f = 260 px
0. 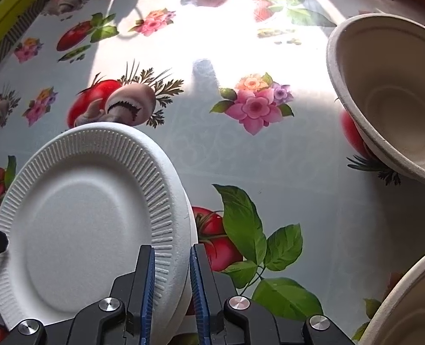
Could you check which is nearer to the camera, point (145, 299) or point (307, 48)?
Point (145, 299)
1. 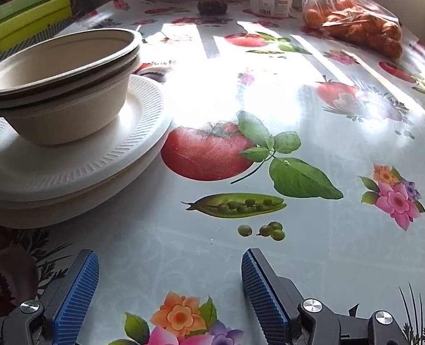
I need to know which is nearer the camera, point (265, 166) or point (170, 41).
Point (265, 166)
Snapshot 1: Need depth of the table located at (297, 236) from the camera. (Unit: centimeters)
Approx. 13.8 centimeters
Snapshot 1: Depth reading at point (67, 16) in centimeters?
Approx. 56.2 centimeters
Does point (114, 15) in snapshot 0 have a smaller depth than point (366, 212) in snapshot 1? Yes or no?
No
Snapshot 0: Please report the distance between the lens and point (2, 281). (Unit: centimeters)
Approx. 14.1 centimeters
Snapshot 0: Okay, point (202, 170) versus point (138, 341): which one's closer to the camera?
Point (138, 341)
